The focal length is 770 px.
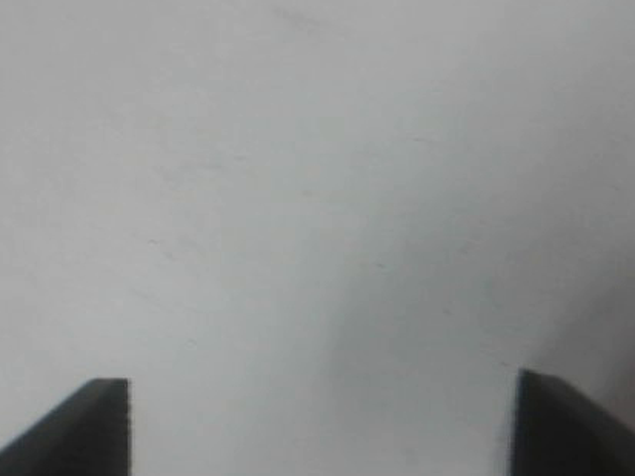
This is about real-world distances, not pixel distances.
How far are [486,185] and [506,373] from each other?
0.220ft

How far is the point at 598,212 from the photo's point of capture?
0.273 metres

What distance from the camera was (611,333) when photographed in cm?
27.2

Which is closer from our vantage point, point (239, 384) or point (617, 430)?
point (617, 430)

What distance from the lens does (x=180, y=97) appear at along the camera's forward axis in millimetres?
271

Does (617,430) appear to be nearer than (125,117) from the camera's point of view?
Yes

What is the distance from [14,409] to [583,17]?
0.242m

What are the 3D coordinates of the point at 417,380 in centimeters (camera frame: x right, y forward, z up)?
(3.5, 27.0, -5.0)

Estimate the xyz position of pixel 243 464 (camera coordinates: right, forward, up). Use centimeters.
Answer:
(-2.6, 26.9, -7.9)

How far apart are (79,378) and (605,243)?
190mm

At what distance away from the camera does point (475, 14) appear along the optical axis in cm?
27.4

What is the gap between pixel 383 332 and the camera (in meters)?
0.270

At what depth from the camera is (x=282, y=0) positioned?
273 millimetres

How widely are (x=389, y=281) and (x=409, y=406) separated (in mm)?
44

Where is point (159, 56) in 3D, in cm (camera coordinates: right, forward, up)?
(-5.6, 27.1, 6.4)

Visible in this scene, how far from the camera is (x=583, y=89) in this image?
274 mm

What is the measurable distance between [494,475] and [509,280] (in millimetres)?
68

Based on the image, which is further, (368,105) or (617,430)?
(368,105)

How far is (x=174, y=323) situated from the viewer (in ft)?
0.882

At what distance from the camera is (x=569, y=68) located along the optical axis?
0.274 meters

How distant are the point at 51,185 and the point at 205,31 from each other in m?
0.076
